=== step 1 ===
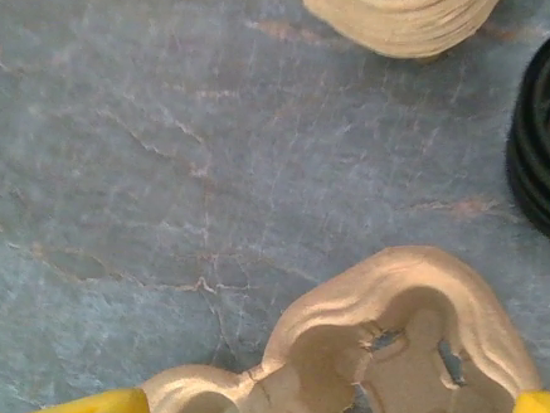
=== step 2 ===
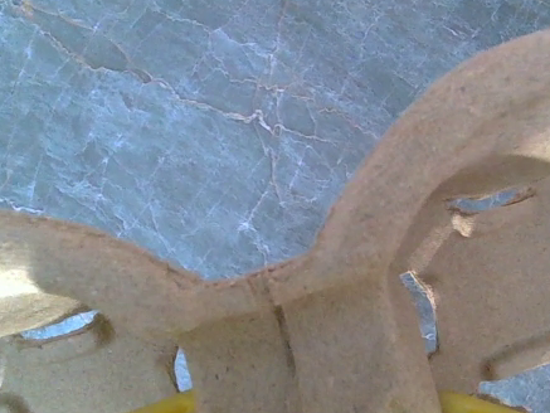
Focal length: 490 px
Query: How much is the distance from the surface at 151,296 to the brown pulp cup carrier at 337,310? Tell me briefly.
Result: Roughly 0.024 m in a straight line.
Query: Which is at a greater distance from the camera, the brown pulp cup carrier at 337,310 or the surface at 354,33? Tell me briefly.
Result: The surface at 354,33 is the more distant one.
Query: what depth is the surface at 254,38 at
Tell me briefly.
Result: Roughly 0.247 m.
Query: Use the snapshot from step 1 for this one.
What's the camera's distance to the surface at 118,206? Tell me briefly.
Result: The camera is 0.322 m from the surface at 118,206.
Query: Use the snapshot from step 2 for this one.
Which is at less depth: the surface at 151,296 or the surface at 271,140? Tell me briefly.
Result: The surface at 151,296 is closer to the camera.
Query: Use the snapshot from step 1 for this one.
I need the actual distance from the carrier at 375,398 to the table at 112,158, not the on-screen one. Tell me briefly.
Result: Best guess: 0.223 m.
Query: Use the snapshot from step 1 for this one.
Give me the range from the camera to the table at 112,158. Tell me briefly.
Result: Its depth is about 0.334 m.
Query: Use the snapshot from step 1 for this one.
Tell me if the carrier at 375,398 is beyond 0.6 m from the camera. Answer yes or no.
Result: No
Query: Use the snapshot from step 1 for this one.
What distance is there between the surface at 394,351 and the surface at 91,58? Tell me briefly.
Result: That's roughly 0.289 m.
